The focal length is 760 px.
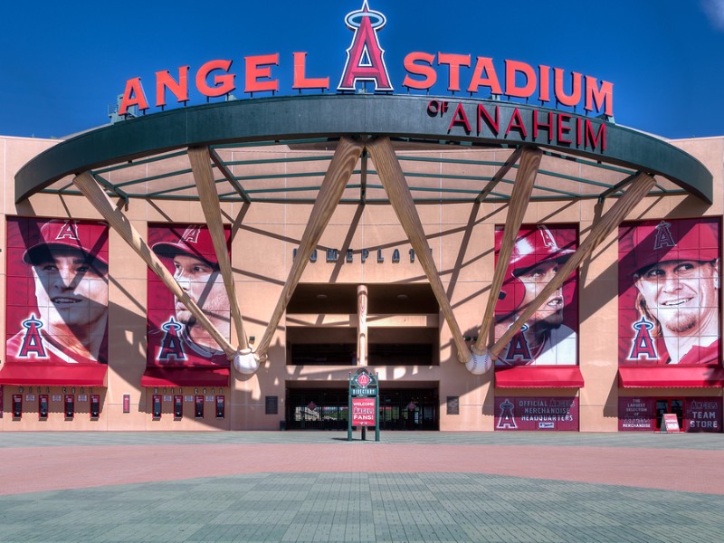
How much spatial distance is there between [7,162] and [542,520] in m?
37.2

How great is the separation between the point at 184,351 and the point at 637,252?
84.9 feet

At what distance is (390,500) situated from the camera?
1611 centimetres

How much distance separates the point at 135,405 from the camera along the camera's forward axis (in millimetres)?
42250

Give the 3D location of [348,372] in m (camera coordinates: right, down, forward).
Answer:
(-0.73, 5.63, 42.62)

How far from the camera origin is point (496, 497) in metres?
16.6

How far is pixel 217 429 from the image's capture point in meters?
42.3

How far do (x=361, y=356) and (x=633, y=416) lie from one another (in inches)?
605

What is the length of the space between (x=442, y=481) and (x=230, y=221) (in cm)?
2716

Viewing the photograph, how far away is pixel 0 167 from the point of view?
4159 centimetres

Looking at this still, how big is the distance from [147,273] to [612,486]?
30.7 m

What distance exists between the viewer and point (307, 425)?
152 feet

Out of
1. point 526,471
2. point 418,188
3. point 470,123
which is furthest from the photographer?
point 418,188

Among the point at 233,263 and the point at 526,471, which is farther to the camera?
the point at 233,263

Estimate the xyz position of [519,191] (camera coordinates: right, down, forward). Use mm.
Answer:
(6972, -3556, 33938)

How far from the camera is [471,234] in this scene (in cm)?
4341

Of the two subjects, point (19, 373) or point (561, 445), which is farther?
point (19, 373)

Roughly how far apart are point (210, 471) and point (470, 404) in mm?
23441

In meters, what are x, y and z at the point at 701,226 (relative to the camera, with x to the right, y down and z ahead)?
(18.59, -2.45, 41.81)

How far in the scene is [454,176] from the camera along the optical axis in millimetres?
40500

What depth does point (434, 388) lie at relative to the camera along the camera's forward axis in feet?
152

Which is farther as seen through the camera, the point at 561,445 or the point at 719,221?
the point at 719,221

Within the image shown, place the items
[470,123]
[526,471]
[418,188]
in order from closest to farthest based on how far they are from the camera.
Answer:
[526,471]
[470,123]
[418,188]
